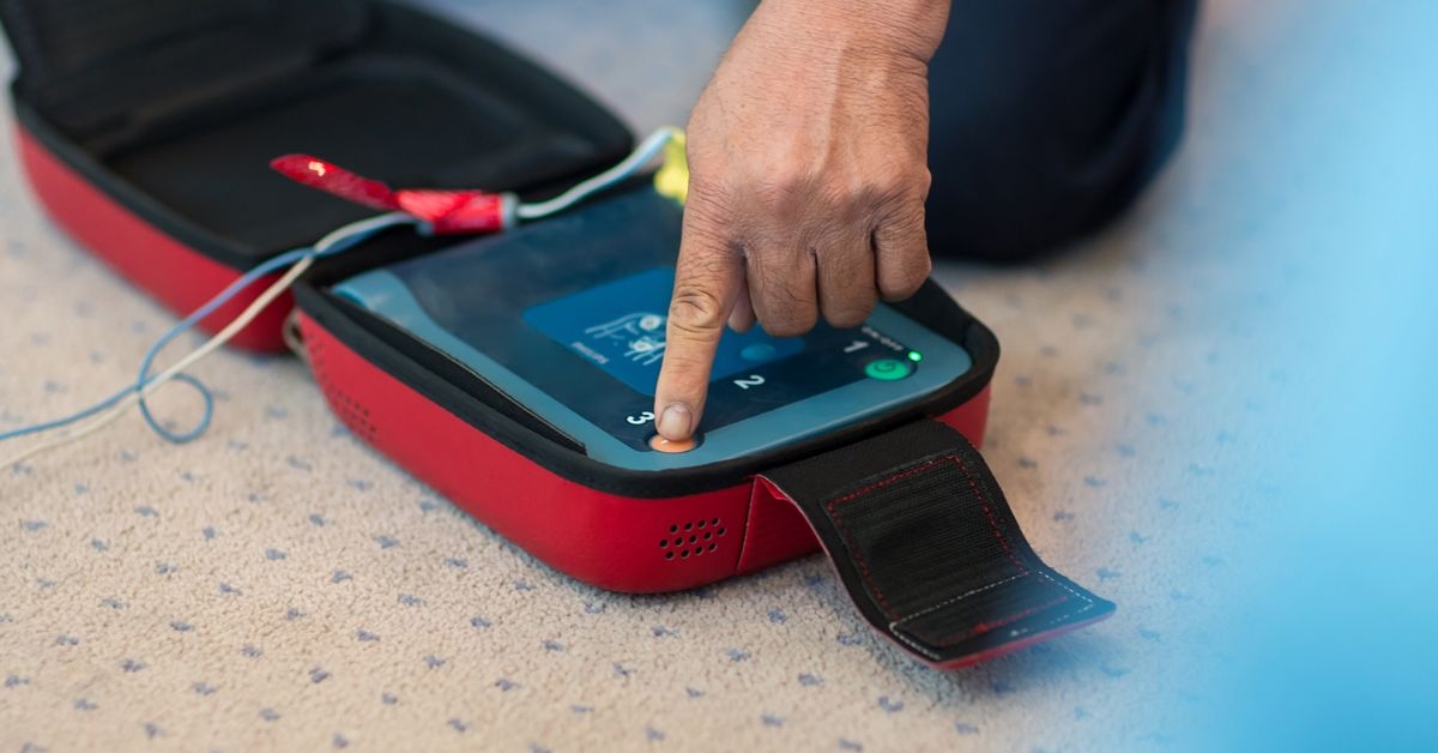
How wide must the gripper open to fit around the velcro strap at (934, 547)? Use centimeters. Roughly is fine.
6 centimetres
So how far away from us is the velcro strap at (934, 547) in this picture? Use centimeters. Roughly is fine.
78 centimetres
